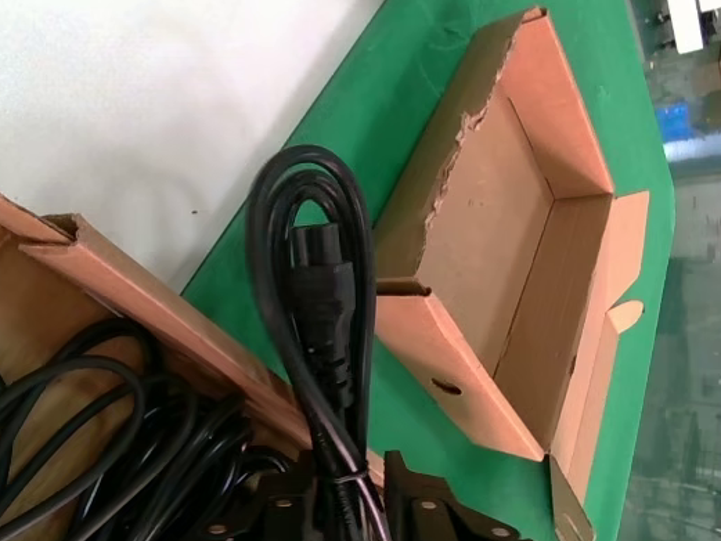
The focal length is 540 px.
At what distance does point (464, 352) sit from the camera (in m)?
0.277

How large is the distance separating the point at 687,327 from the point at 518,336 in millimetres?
4270

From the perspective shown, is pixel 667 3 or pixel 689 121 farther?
pixel 689 121

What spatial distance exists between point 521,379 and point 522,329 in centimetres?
4.5

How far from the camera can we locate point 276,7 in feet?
0.898

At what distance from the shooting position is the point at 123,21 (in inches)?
8.36

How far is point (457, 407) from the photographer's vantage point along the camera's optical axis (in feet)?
1.104

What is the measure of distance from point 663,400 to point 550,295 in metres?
3.639

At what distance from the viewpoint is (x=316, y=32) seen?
29.4cm

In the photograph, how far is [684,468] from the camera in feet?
12.087

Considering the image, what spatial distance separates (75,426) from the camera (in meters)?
0.180

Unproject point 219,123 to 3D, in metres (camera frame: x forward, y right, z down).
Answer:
(0.244, -0.064, -0.067)

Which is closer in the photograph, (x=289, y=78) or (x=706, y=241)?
(x=289, y=78)

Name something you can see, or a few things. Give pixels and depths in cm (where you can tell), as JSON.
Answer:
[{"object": "box wall", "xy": [141, 302], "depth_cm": 16.1}, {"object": "cord", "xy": [312, 260]}]

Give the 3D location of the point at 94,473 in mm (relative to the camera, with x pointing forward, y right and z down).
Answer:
(165, -84, 64)

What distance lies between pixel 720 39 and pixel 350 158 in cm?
667.2

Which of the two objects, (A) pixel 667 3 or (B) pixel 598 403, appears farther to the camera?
(A) pixel 667 3

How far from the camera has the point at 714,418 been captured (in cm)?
433.0
